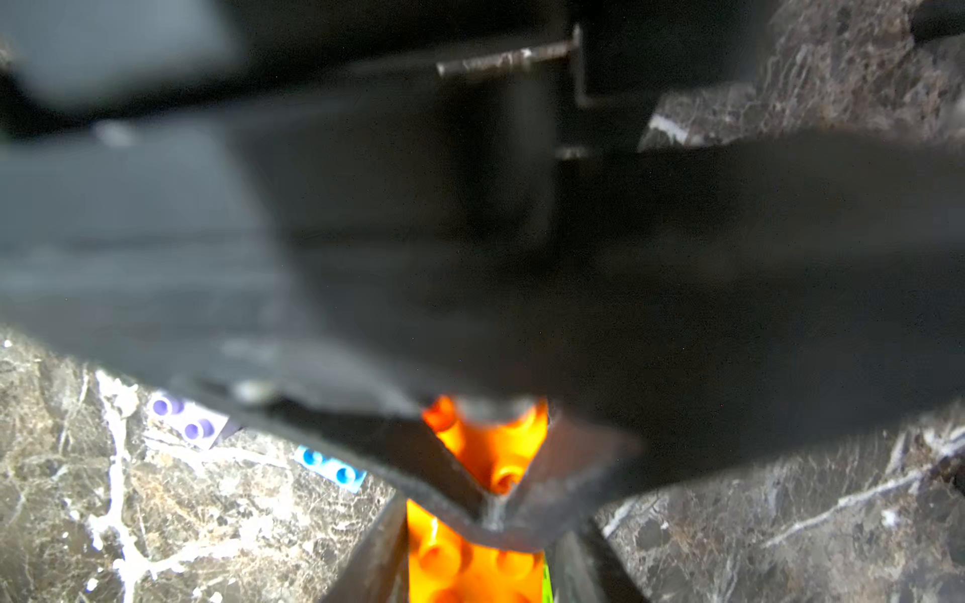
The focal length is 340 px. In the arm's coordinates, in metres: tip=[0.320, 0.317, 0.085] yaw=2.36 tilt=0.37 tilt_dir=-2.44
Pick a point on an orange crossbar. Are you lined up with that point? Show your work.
Orange crossbar: pixel (470, 570)
Going straight down, the gripper lands at: (480, 503)
Gap right in the image: about -0.002 m
Gap up in the image: about -0.004 m
Image right, in the arm's axes = (cos(yaw), sin(yaw)) = (cos(2.36), sin(2.36)) = (-0.710, 0.704)
Image up, in the arm's axes = (-sin(yaw), cos(yaw)) = (-0.704, -0.710)
Move = gap right * image right + gap up * image up = -0.002 * (-0.710, 0.704) + (-0.004) * (-0.704, -0.710) = (0.004, 0.001) m
Goal = tip + move = (0.320, 0.317) + (0.004, 0.001) = (0.324, 0.318) m
Distance to move = sqrt(0.004^2 + 0.001^2) = 0.004 m
Lined up (within 0.02 m)? 0.004 < 0.02, so yes
